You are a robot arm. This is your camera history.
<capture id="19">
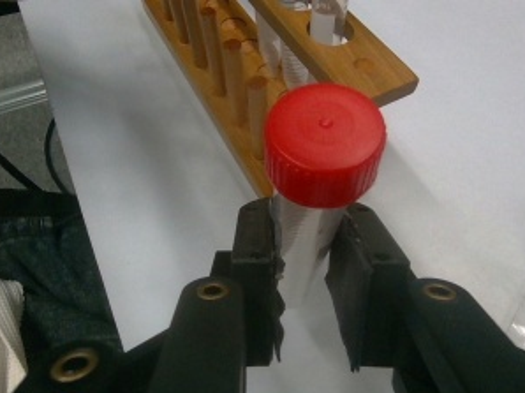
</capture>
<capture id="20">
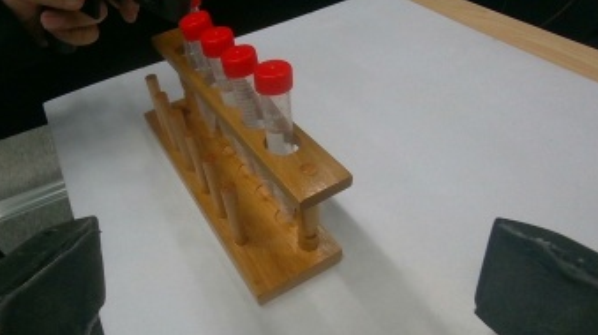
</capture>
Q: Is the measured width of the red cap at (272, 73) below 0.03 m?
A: Yes
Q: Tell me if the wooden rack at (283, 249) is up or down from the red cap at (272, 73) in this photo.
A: Down
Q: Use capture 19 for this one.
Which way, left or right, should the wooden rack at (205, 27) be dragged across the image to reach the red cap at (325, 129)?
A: Right
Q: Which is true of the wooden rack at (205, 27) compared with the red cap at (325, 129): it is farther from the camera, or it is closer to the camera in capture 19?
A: Farther
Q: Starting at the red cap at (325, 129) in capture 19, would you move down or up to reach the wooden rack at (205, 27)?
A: Up
